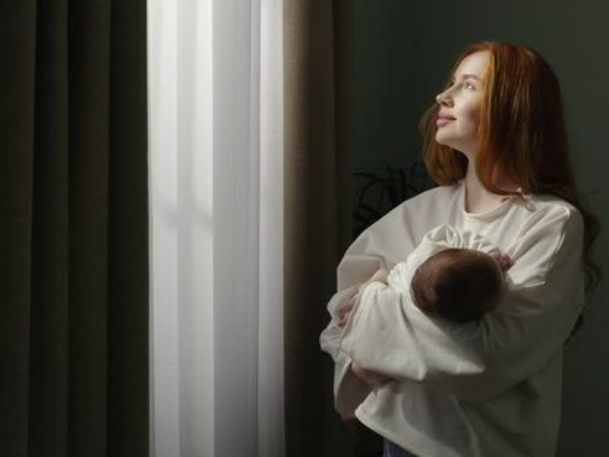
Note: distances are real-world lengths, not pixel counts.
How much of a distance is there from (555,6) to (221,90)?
137cm

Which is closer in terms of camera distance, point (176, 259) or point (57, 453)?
point (57, 453)

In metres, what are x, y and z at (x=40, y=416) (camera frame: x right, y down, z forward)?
(-0.44, 0.32, 1.27)

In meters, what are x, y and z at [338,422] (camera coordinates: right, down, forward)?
(0.09, 0.53, 2.02)

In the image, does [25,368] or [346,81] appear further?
[346,81]

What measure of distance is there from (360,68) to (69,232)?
1589 millimetres

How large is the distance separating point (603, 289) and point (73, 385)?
1.78m

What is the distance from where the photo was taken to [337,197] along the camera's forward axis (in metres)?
2.13

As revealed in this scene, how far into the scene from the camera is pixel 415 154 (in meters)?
2.83

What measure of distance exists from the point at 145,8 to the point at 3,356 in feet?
2.29

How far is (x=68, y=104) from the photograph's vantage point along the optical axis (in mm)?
1310

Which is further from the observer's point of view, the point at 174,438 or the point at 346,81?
the point at 346,81

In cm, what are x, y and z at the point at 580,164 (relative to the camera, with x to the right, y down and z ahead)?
(93, -21, 248)

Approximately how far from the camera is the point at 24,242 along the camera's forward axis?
3.91 ft

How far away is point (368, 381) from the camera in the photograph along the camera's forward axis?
1.30 m

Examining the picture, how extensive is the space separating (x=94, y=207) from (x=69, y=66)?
26 centimetres

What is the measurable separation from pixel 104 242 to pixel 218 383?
0.55 meters

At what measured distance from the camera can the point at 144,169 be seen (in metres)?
1.44

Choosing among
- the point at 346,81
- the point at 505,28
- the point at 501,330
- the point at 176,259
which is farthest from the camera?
the point at 505,28

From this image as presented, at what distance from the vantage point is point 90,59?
1332 millimetres

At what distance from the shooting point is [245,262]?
184cm

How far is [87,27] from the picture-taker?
1.33 m

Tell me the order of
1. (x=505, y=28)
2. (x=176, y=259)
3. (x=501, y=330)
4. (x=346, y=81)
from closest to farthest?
(x=501, y=330)
(x=176, y=259)
(x=346, y=81)
(x=505, y=28)
